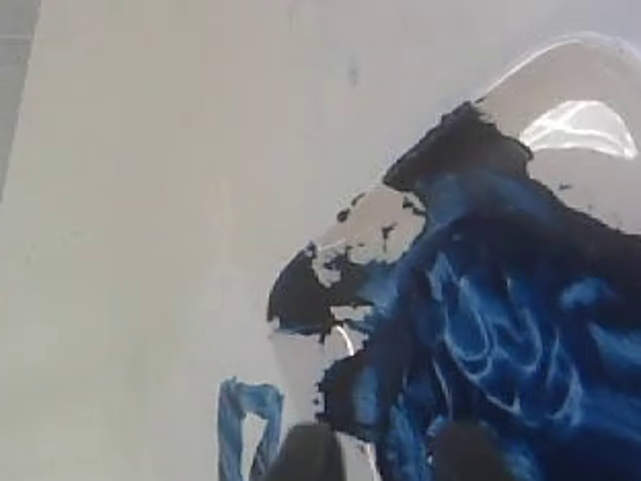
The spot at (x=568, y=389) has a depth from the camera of 11.6 inches.
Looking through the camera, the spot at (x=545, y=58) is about 10.1 inches away.
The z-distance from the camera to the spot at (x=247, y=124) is 18.5 inches.
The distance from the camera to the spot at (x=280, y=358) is 16.2 inches.
